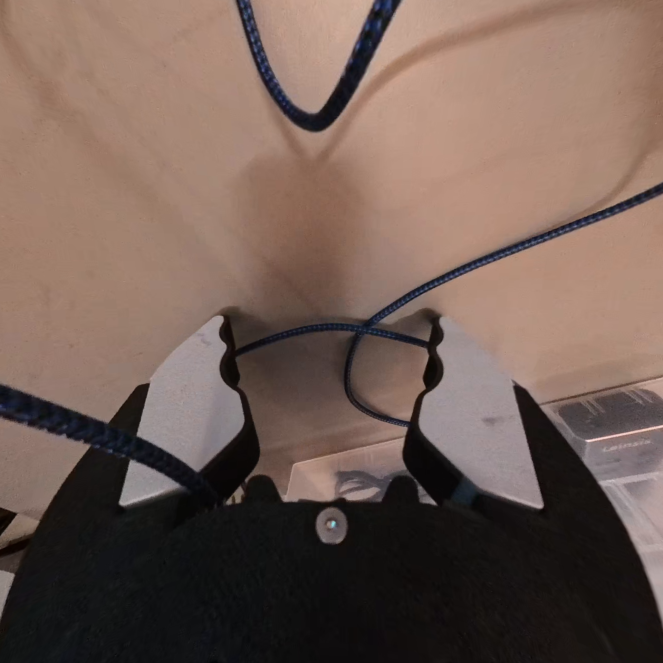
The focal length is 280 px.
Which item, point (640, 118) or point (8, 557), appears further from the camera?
point (8, 557)

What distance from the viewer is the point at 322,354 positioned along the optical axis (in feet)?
0.514

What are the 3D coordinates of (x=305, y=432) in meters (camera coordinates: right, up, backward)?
(-0.018, -0.072, -0.199)

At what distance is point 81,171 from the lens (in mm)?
104

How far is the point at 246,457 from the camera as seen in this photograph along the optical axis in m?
0.073

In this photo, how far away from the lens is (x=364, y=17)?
0.265 feet

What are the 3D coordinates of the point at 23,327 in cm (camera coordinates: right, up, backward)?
(-16.0, 0.2, -14.5)

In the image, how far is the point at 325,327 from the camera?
14.1 cm

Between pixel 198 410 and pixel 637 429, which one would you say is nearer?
pixel 198 410

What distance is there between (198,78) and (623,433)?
24.7 cm

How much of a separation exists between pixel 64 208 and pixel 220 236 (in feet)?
0.199

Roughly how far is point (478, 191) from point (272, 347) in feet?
0.389

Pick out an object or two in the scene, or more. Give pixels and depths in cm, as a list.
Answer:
- table (107, 179): 10.5 cm

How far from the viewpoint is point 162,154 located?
0.101 metres

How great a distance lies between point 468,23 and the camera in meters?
0.082

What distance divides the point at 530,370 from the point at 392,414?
0.086 meters

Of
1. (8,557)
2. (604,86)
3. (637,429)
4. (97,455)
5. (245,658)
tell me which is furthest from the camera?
(8,557)

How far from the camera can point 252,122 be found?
0.095 m
